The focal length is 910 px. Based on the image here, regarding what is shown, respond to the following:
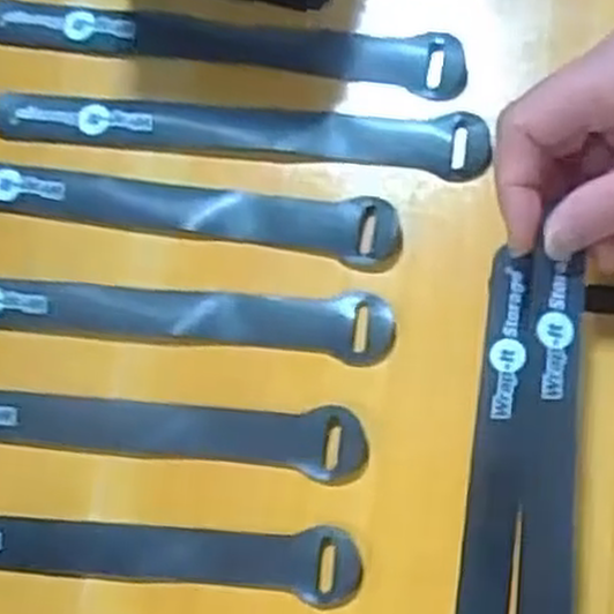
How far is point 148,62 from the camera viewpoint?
41.3cm

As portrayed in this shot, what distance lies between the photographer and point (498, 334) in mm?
338

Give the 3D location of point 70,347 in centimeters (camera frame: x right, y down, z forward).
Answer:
(-9.2, 1.8, 38.5)

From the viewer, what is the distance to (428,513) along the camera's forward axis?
32.8cm

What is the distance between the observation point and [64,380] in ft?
1.251

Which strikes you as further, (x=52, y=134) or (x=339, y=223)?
(x=52, y=134)

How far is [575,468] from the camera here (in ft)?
1.066

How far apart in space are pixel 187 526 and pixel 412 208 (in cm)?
15.0

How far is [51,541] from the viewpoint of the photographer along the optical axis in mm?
363

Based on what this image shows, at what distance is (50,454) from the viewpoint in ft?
1.229

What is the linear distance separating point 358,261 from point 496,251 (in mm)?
55

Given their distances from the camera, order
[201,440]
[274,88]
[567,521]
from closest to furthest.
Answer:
[567,521], [201,440], [274,88]

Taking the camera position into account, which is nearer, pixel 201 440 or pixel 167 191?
pixel 201 440

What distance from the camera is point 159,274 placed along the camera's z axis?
0.385m

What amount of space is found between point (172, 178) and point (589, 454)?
202mm

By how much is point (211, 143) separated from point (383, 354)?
11.6 centimetres

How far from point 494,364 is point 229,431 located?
0.343ft

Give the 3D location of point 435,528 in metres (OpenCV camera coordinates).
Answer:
(0.047, 0.081, 0.326)

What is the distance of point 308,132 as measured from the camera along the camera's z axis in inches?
15.19

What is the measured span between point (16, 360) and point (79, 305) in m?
0.033

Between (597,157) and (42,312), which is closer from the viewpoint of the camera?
(597,157)

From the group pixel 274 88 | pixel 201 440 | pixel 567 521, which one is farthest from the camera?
pixel 274 88

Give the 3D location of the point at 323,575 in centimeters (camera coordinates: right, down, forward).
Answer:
(0.6, 9.8, 32.7)
